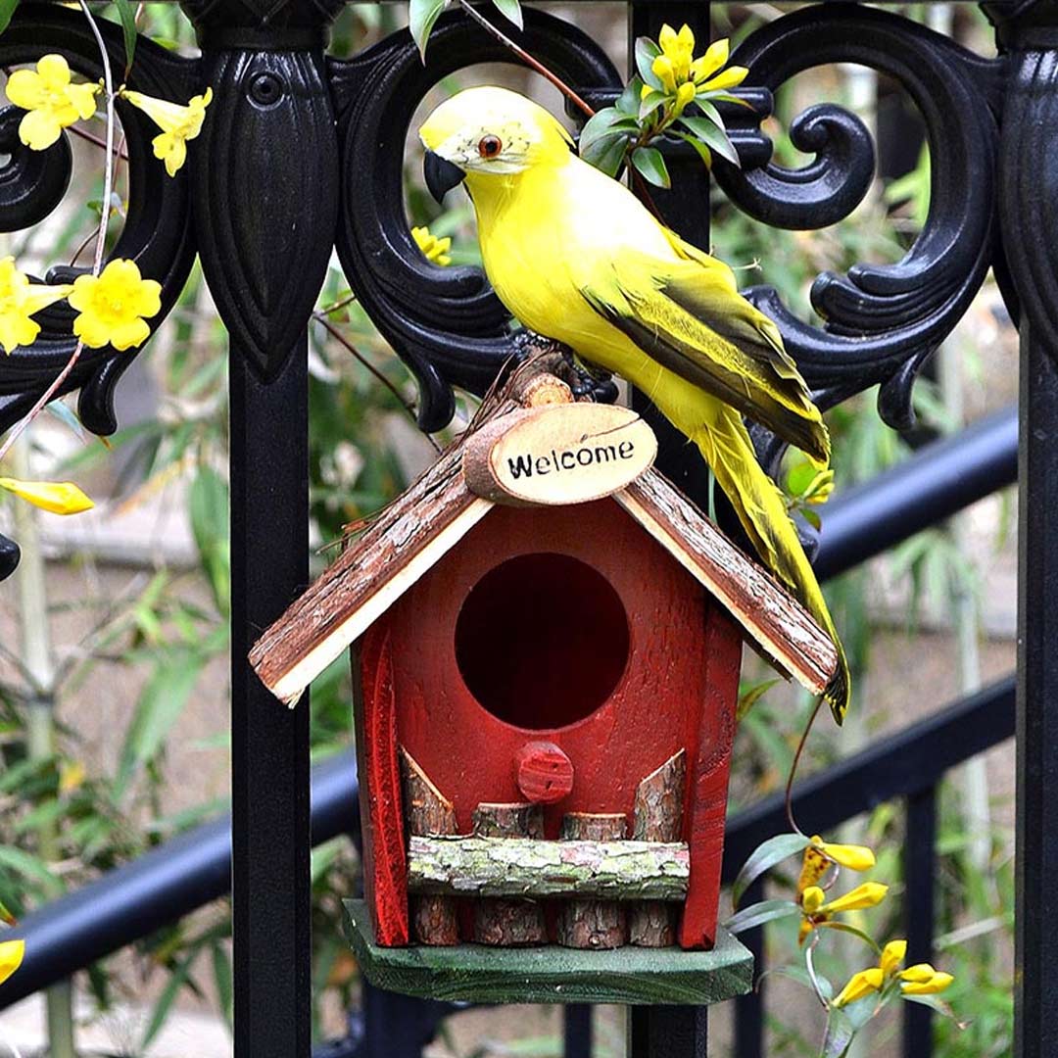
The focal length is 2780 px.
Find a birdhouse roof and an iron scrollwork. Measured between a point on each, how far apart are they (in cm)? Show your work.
Birdhouse roof: pixel (445, 529), depth ≈ 95.3 cm
Iron scrollwork: pixel (841, 179), depth ≈ 102.2 cm
Offset in the image plane ≈ 19.3 cm
Depth offset = 102.2 − 95.3 = 6.9 cm
Distance = √(offset in the image plane² + depth offset²) = √(19.3² + 6.9²) = 20.5 cm
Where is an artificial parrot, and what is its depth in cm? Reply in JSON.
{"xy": [636, 309], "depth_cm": 93.5}
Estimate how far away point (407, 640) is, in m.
1.00
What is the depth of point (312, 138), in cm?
99.1
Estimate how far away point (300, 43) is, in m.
0.99
